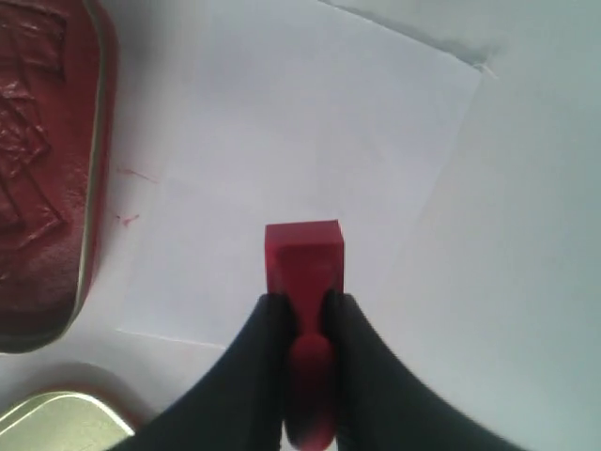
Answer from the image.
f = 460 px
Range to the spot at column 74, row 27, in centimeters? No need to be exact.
15 cm.
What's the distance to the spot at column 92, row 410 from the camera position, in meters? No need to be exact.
It's about 0.20 m away.
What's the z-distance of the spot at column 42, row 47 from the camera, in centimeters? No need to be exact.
Around 15 cm.
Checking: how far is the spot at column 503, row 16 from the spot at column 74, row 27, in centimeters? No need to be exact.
Around 15 cm, point to point.
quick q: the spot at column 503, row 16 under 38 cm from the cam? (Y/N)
Y
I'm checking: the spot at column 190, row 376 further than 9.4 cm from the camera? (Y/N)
Y
